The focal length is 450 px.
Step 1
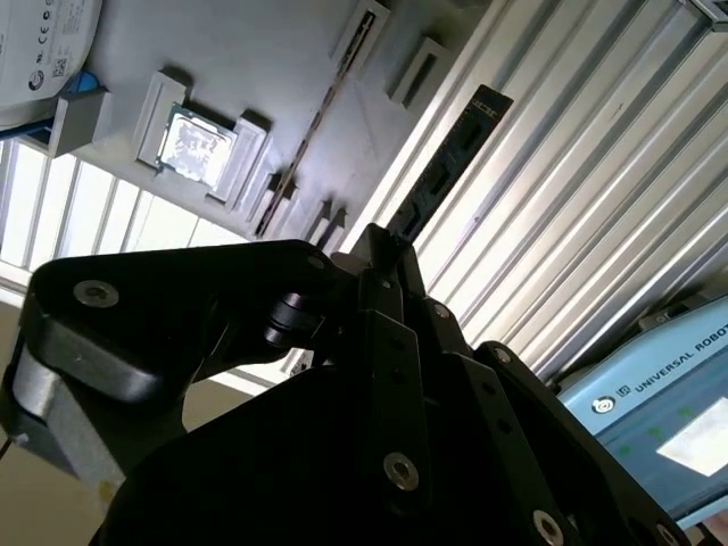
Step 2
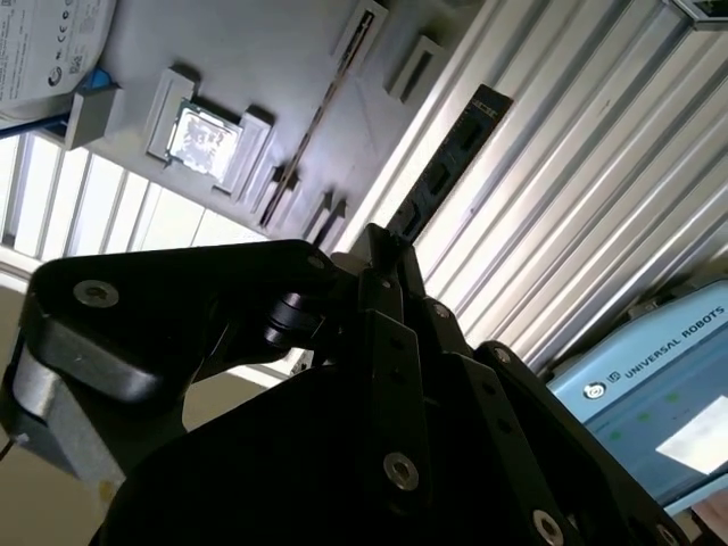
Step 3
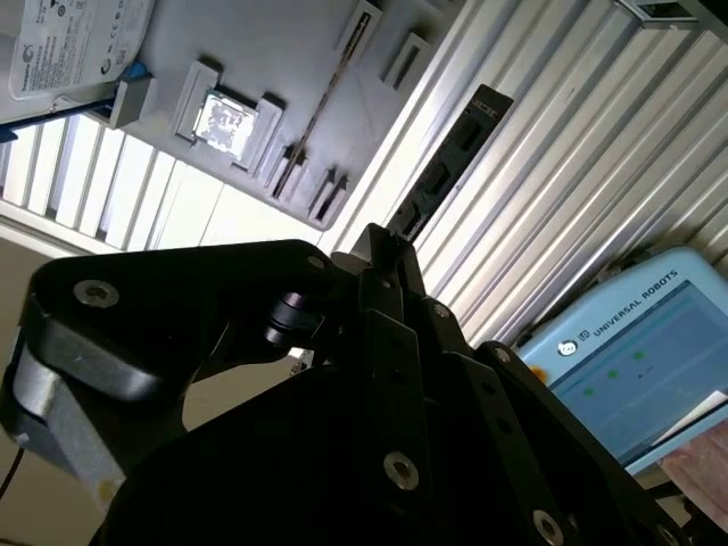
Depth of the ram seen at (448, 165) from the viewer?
13.8 centimetres
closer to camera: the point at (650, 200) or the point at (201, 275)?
The point at (201, 275)
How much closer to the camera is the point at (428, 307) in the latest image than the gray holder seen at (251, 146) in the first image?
13.5 centimetres
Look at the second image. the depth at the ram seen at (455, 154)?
13.7 centimetres
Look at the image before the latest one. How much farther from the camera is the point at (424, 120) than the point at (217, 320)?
18.9 centimetres
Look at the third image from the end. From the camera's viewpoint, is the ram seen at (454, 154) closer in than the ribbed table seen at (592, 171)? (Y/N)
Y
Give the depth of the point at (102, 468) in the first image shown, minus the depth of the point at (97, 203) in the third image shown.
-29.2 centimetres
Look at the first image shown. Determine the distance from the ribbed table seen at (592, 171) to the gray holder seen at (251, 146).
20.8 centimetres
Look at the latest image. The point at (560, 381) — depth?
40.9 centimetres
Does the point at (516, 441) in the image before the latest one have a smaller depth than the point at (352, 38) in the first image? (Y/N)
Y
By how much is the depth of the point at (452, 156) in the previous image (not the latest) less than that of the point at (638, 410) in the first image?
20.0 centimetres
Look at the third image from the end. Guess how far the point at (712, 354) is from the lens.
31.0 centimetres
